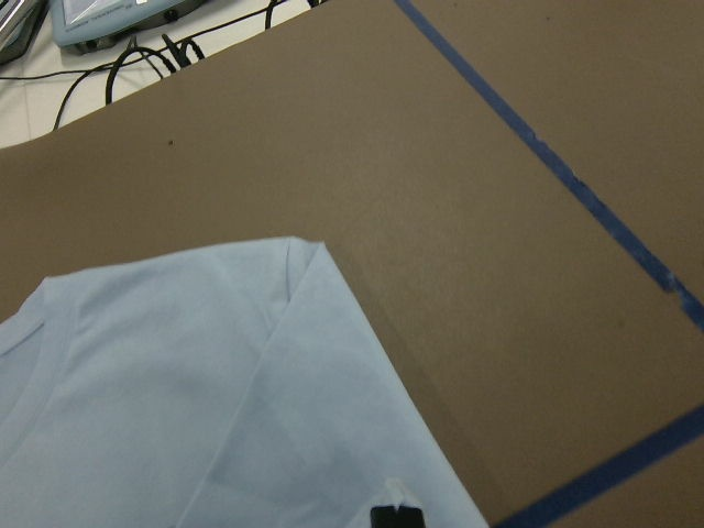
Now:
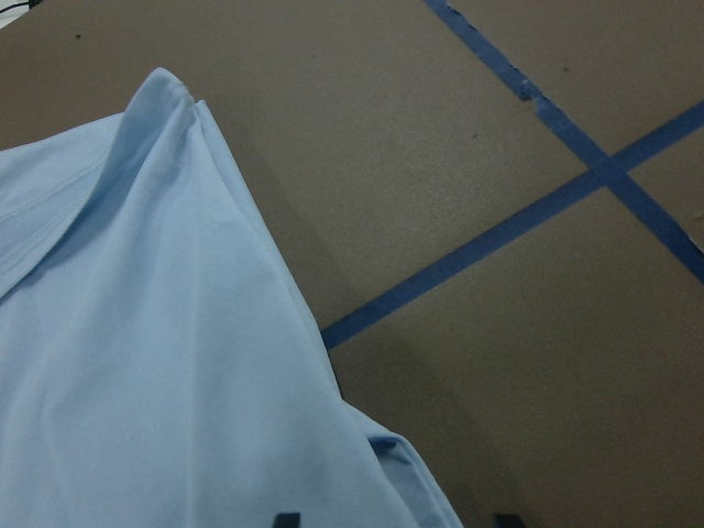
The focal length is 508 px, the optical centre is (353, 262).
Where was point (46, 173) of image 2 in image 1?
[144, 295]
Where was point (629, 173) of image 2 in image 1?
out of view
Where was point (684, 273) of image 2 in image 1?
out of view
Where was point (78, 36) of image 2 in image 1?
[171, 143]
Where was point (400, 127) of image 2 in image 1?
[540, 301]
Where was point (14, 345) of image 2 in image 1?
[116, 501]
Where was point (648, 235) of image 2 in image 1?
out of view
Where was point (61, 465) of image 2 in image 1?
out of view
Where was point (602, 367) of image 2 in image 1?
out of view
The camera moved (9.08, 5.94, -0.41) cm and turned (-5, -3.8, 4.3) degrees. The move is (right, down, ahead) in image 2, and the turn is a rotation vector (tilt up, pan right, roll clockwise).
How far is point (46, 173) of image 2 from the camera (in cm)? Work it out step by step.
Match in image 1: (144, 295)
Lens distortion: small
With the camera's turn undone = (144, 295) rotated by (5, 3.8, -4.3) degrees = (184, 264)
Disparity in x = 184 - 46 = 138 px
Pixels from centre = 184 - 353 = -169 px
Depth = (focal length * move right - pixels from centre * move ahead) / disparity = (508 * 9.08 - (-169) * (-0.41)) / 138 = (4612.64 - 69.29) / 138 = 4543.35 / 138 = 32.9 cm
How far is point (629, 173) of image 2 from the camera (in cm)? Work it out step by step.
Match in image 1: out of view, so can't triangulate
Estimated depth ≈ 21.6 cm
